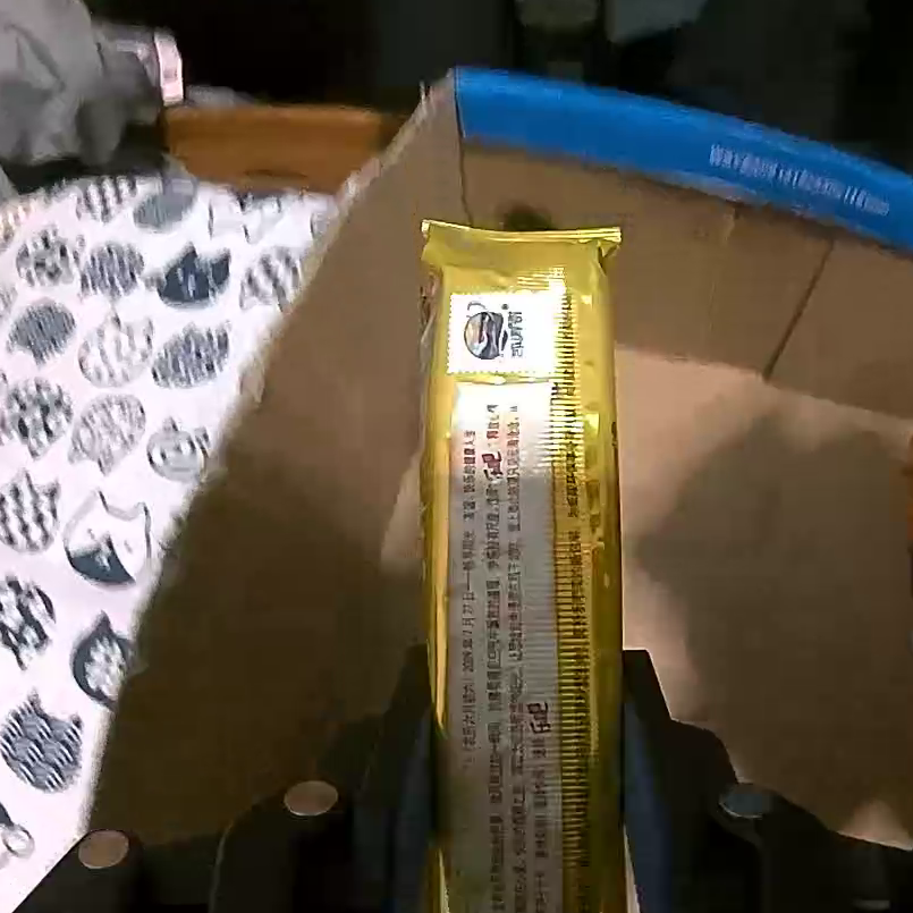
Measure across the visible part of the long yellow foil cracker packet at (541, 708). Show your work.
Real size ≈ 2.8 cm
Endpoints: (436, 710), (619, 708)
Size in the image = sqrt((619 - 436)^2 + (710 - 708)^2) = 183 px
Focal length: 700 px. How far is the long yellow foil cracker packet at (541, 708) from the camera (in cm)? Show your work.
Depth = focal length * real size / size in the image = 700 * 2.8 / 183 = 10.7 cm
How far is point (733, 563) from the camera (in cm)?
23.4
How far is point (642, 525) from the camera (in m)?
0.240
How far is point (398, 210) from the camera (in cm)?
18.0
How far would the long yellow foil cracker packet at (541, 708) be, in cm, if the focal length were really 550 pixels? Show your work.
Depth = focal length * real size / size in the image = 550 * 2.8 / 183 = 8.4 cm
